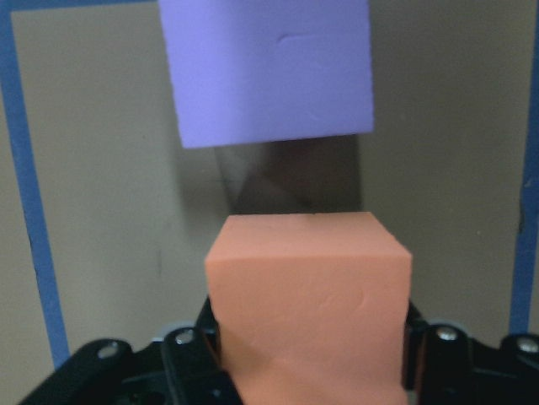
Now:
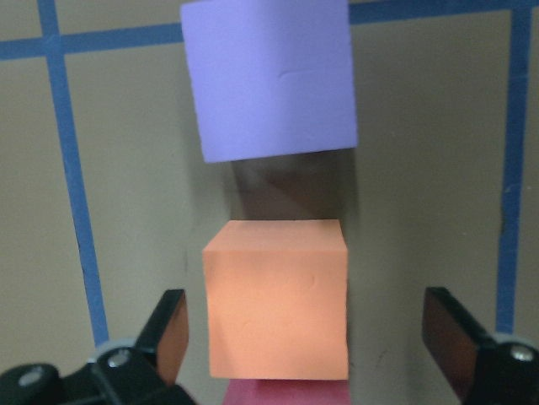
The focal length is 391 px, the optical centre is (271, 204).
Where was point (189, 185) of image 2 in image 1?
[164, 172]
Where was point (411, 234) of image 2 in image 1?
[419, 232]
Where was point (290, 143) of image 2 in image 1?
[291, 123]
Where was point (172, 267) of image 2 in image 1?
[143, 267]
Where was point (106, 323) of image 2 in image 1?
[65, 332]
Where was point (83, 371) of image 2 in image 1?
on the gripper
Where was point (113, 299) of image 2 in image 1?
[73, 304]
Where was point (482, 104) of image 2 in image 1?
[506, 84]
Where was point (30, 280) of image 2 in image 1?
out of view
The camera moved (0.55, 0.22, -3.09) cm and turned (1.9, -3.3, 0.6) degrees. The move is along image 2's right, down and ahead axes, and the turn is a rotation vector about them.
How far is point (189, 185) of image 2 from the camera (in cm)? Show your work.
Match in image 1: (164, 172)
Lens distortion: small
Without the rotation = (164, 172) rotated by (-1.9, 3.3, -0.6) degrees = (188, 186)
Shift in x = 188 - 189 = -1 px, too small to triangulate
Depth by eye ≈ 22.2 cm
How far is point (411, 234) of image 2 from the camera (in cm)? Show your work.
Match in image 1: (419, 232)
Lens distortion: small
Without the rotation = (419, 232) rotated by (-1.9, 3.3, -0.6) degrees = (446, 244)
Shift in x = 446 - 411 = 35 px
Pixels from centre = 446 - 271 = 175 px
Depth = (focal length · move right - pixels from centre · move ahead) / shift = (391 · 0.55 - 175 · (-3.09)) / 35 = (215.05 - (-540.75)) / 35 = 755.8 / 35 = 21.6 cm
